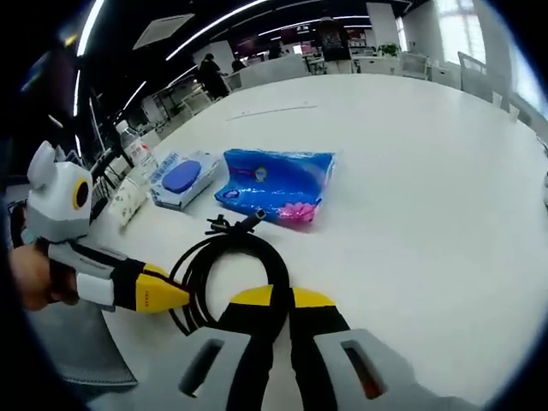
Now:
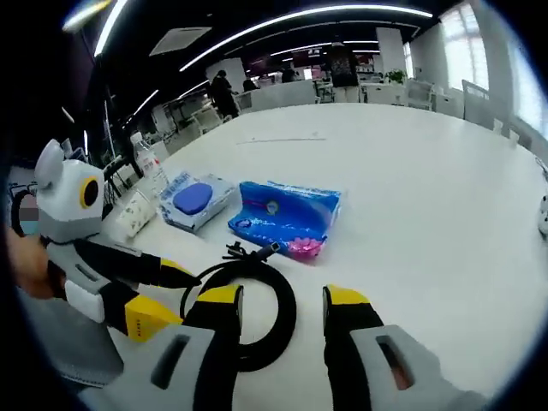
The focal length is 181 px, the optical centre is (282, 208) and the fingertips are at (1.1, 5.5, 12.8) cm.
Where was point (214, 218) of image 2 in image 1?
[201, 193]
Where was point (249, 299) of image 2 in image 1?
[235, 275]
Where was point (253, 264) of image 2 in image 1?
[238, 236]
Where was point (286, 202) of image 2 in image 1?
[274, 166]
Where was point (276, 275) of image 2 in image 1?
[266, 247]
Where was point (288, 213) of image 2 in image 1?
[278, 178]
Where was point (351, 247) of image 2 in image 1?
[347, 211]
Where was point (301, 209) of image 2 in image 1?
[292, 172]
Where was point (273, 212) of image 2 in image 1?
[262, 179]
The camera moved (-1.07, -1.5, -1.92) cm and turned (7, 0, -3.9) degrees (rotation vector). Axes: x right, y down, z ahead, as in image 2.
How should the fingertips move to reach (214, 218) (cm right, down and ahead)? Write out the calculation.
Same point in image 1: (201, 193)
Lens distortion: too large to triangulate
Estimated depth ≈ 26.4 cm
Right of the camera ≈ -10.6 cm
Down from the camera ≈ 1.5 cm
From the fingertips = (right, down, depth) - fingertips = (-10.6, 1.5, 26.4) - (1.1, 5.5, 12.8) = (-11.7, -4.0, 13.6) cm
Would the fingertips close on that exact spot? no
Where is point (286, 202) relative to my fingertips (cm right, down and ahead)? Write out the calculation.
Same point in image 1: (274, 166)
Lens distortion: small
Without the rotation = (274, 166) rotated by (-7, 0, 3.9) degrees = (276, 188)
Disparity in y = 188 - 202 = -14 px
Pixels from centre = 188 - 208 = -20 px
Depth = (focal length · move down - pixels from centre · move ahead) / disparity = (181 · (-1.5) - (-20) · (-1.92)) / (-14) = (-271.5 - 38.4) / (-14) = -309.9 / (-14) = 22.1 cm
Right of the camera = (x - centre x) · depth / focal length = (286 - 282) · 22.1 / 181 = 0.5 cm
Down from the camera = (y - centre y) · depth / focal length = (202 - 208) · 22.1 / 181 = -0.7 cm
From the fingertips = (right, down, depth) - fingertips = (0.5, -0.7, 22.1) - (1.1, 5.5, 12.8) = (-0.6, -6.2, 9.3) cm
Would the fingertips close on that exact spot? no
